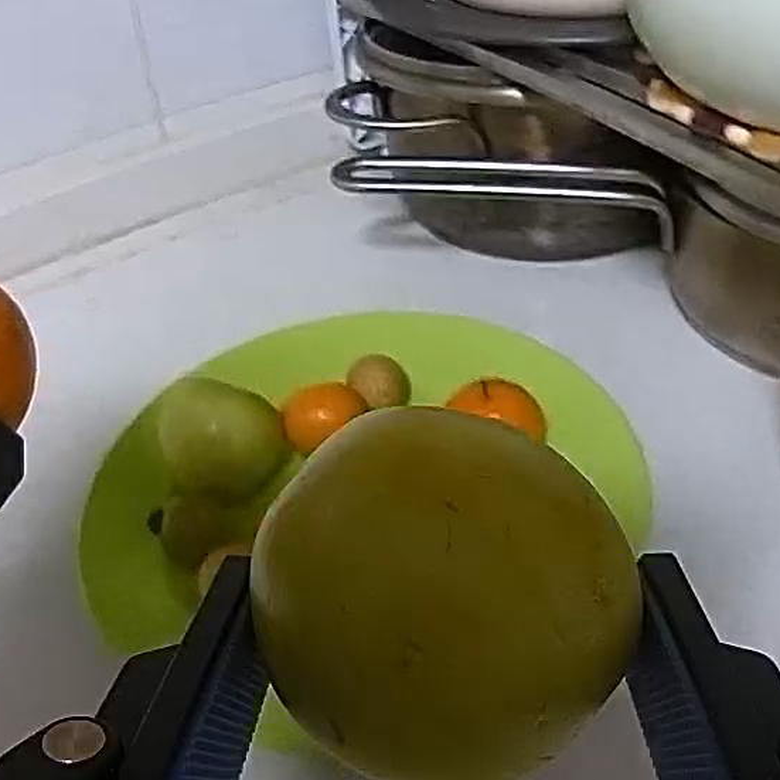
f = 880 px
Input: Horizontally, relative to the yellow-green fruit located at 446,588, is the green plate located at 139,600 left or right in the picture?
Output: left
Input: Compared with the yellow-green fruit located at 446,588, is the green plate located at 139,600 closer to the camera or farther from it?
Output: farther
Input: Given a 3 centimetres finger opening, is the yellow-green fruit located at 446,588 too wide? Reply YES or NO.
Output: YES
